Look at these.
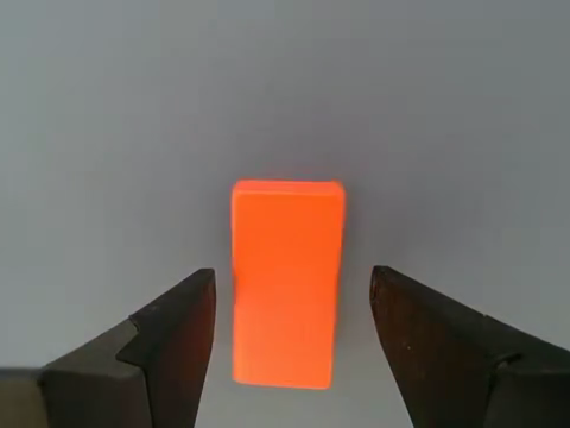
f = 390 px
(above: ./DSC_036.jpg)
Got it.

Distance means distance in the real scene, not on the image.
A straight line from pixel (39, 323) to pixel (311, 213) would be 10.9 cm long.
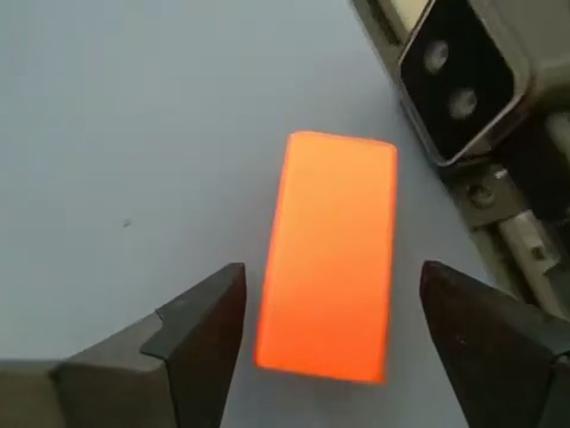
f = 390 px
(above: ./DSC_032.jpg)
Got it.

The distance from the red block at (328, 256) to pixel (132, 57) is 11.3 cm.
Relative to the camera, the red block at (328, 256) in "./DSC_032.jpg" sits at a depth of 9.5 cm.
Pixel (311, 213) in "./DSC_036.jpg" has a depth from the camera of 10.5 cm.
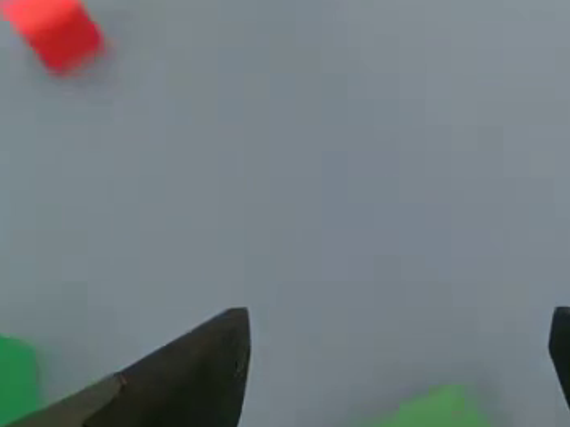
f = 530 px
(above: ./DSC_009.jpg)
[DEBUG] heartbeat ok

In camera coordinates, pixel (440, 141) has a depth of 21.7 cm.
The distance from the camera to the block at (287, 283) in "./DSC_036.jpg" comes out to 11.2 cm.
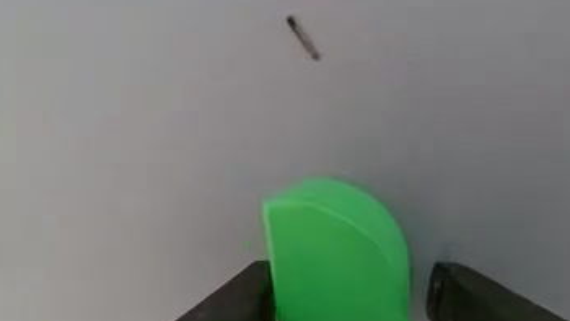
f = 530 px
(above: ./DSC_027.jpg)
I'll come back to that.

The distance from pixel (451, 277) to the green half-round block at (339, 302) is 2.3 cm.
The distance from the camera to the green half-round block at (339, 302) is 8.7 cm.
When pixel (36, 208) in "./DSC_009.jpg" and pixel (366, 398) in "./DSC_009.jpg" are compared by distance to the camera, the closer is pixel (366, 398) in "./DSC_009.jpg".
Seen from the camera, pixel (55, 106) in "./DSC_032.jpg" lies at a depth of 14.1 cm.
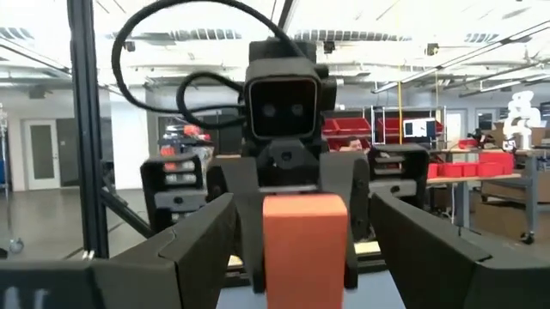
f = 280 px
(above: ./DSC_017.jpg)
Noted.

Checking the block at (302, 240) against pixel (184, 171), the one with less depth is the block at (302, 240).
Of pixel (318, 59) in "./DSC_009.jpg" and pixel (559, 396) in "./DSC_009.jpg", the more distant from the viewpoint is pixel (318, 59) in "./DSC_009.jpg".
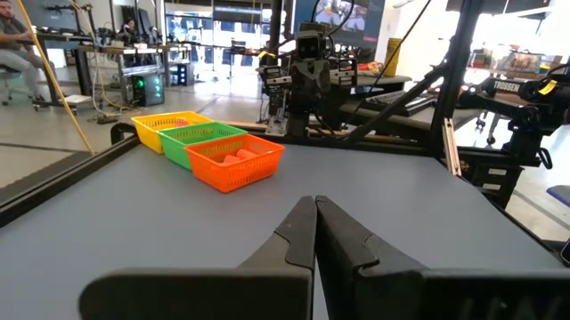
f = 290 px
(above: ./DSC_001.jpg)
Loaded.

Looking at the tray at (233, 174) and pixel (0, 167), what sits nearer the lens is the tray at (233, 174).
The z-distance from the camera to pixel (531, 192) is 260.1 cm.
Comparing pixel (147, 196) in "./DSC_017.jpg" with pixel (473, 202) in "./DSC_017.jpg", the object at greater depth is pixel (473, 202) in "./DSC_017.jpg".
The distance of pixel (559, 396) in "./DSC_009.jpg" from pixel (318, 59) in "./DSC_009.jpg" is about 17.5 cm.
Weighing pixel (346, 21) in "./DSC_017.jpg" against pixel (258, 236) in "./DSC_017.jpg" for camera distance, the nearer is pixel (258, 236) in "./DSC_017.jpg".
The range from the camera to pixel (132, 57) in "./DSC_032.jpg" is 15.0 cm.
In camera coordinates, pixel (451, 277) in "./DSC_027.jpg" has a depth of 9.4 cm.
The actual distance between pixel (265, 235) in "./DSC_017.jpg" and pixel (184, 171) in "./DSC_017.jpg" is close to 10.6 cm.
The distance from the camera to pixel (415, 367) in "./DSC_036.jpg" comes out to 8.2 cm.
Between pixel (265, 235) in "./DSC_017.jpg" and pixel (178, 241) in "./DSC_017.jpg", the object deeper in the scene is pixel (265, 235) in "./DSC_017.jpg".
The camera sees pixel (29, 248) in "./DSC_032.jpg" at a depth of 12.1 cm.
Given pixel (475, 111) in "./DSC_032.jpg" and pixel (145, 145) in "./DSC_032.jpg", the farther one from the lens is pixel (145, 145) in "./DSC_032.jpg".
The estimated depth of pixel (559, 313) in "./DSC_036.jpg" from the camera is 12.5 cm.
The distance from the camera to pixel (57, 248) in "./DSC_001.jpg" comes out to 32.7 cm.
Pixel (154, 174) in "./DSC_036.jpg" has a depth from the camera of 11.5 cm.
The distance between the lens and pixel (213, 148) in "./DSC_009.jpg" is 23.8 cm.
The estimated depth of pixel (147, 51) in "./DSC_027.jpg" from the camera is 11.2 cm.
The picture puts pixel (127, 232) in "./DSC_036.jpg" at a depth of 12.1 cm.
